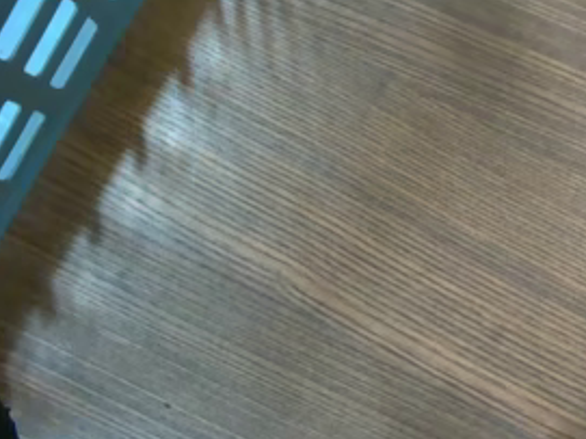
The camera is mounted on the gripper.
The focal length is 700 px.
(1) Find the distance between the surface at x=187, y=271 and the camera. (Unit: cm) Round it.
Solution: around 29 cm
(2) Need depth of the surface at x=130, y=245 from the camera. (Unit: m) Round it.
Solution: around 0.30 m
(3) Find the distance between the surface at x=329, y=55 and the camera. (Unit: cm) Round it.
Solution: around 29 cm
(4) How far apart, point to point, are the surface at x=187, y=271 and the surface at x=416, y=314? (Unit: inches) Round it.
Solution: around 4 in
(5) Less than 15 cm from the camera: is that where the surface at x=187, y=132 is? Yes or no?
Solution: no
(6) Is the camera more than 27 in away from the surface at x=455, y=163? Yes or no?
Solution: no
